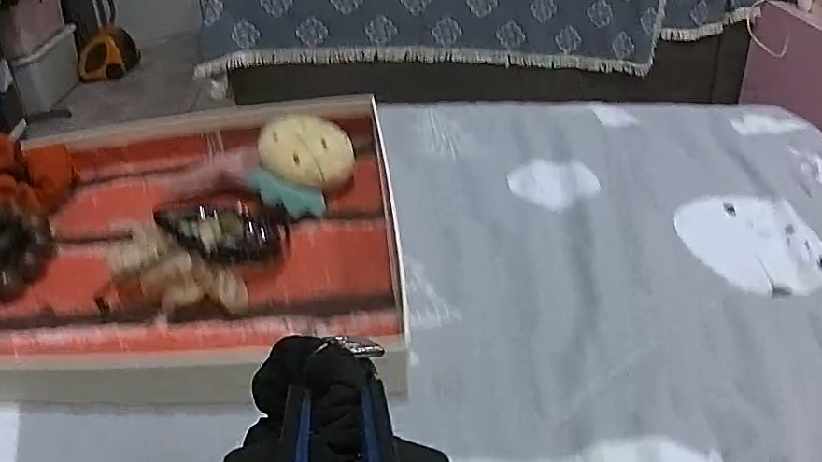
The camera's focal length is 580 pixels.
Q: Camera-relative depth: does the grey cloth at (573, 332) move closer or farther to get to the black scrunchie?
A: Closer
Q: In comparison to the cream plush cookie, how is the black scrunchie placed relative to the camera: farther or closer?
A: Closer
Q: relative to the black scrunchie, is the grey cloth at (573, 332) left or right in the picture?
A: Right
